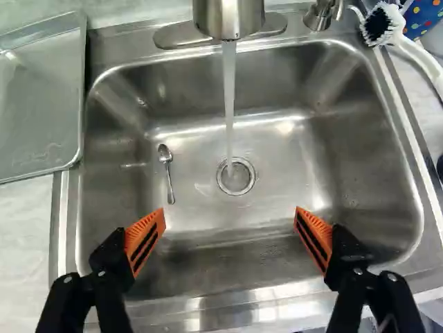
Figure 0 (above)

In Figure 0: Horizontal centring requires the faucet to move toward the left.
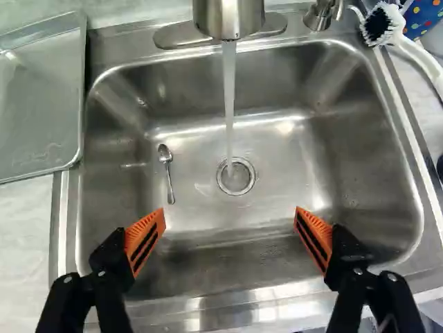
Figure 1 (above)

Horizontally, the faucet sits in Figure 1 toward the right.
